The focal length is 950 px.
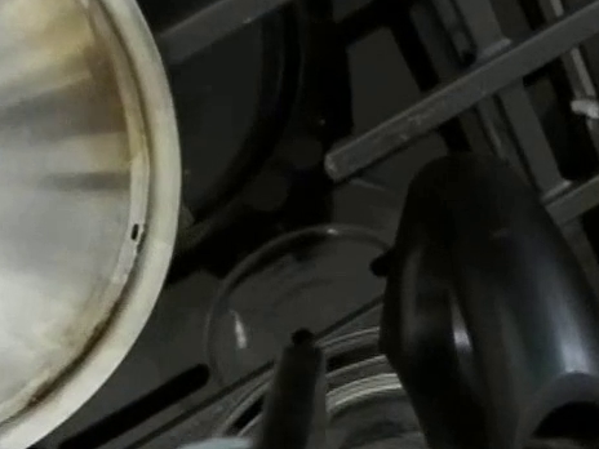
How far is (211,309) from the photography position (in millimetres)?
322

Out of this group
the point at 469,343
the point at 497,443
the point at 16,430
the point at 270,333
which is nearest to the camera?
the point at 497,443

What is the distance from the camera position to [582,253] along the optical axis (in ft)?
0.976

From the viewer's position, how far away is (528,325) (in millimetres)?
180

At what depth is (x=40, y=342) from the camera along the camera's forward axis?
0.266 metres

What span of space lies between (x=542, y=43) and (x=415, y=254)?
0.084 metres

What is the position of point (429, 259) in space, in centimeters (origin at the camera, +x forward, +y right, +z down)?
(21.8, 3.0, 0.8)

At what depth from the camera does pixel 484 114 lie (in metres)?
0.284

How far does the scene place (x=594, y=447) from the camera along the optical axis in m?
0.167

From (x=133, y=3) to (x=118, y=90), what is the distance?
23 millimetres

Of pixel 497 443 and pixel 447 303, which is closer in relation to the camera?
pixel 497 443

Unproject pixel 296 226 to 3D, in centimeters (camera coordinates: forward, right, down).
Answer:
(31.8, -0.1, 0.1)

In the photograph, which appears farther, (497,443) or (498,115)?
(498,115)

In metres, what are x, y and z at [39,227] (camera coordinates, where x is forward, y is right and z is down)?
(0.255, -0.067, 0.001)

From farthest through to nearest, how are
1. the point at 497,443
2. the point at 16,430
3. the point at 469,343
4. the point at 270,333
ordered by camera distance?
the point at 270,333 > the point at 16,430 > the point at 469,343 > the point at 497,443

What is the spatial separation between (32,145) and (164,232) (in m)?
0.039

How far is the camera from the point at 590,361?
17.2 cm

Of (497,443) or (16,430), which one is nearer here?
(497,443)

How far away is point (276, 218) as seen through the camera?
12.45 inches

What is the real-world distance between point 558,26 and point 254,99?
0.094m

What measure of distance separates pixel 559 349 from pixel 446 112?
0.112m

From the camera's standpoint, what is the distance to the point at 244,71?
11.53 inches
